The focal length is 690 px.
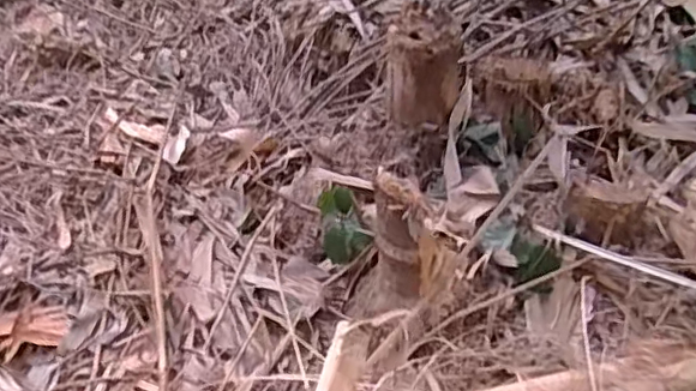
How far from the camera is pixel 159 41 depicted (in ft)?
7.070

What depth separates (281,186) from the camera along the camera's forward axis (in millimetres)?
1420

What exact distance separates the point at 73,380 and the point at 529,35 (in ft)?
3.485

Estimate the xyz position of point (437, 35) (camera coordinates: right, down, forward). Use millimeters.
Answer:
(141, -252, 1085)

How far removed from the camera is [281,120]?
151.4 cm

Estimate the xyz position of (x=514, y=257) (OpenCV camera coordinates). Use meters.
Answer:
(0.242, 0.090, 0.995)

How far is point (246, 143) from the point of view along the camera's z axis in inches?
58.37

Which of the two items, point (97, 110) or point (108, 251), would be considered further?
point (97, 110)

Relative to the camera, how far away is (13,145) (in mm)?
1592

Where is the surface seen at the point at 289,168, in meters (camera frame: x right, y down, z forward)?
(-0.120, -0.056, 1.424)

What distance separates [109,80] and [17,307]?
0.879 metres

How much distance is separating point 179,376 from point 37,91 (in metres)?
1.091

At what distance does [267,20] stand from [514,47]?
69.9 centimetres

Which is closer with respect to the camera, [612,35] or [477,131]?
[477,131]

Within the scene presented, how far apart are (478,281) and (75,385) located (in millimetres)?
607

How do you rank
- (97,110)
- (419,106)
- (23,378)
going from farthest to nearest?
(97,110) → (419,106) → (23,378)

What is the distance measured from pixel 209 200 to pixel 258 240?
20.4 centimetres

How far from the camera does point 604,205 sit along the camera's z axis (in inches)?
37.25

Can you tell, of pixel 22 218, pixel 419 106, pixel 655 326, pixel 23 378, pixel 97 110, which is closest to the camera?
pixel 655 326

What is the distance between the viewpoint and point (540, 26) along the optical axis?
1410 mm

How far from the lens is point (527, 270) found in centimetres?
97.5

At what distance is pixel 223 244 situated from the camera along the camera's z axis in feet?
4.093

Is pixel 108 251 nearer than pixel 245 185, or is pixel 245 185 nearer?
pixel 108 251
